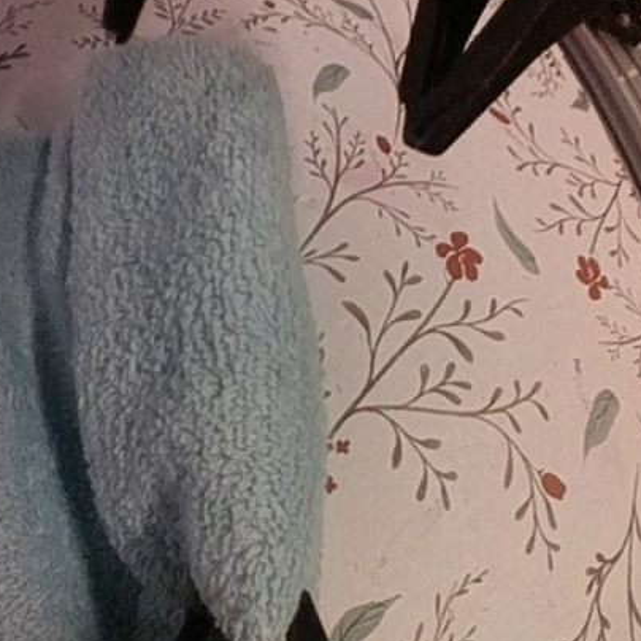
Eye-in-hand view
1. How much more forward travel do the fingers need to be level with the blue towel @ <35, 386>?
28 millimetres forward.
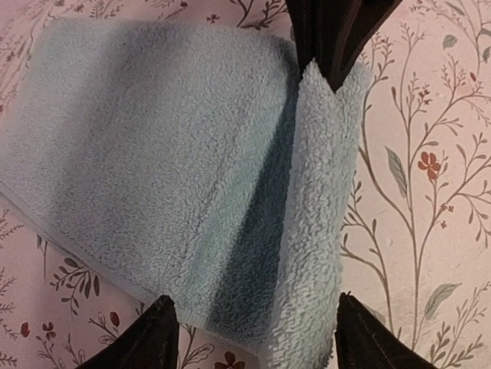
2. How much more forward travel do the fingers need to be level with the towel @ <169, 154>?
60 millimetres forward.
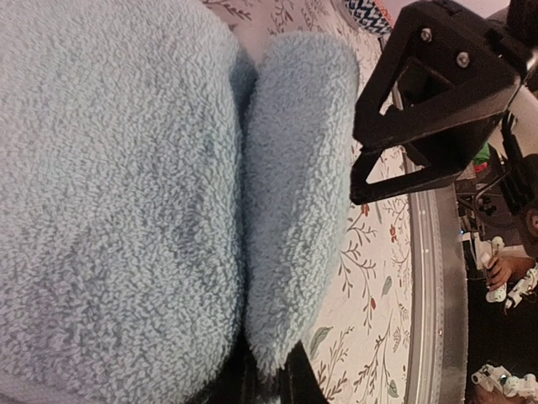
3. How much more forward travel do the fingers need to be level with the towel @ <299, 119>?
37 millimetres forward.
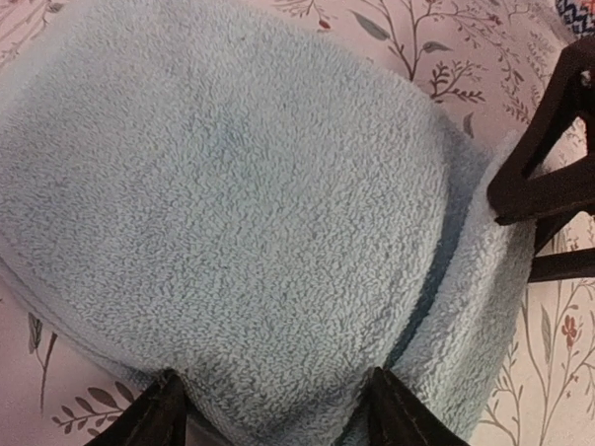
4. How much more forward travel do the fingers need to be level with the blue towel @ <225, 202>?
38 millimetres forward.
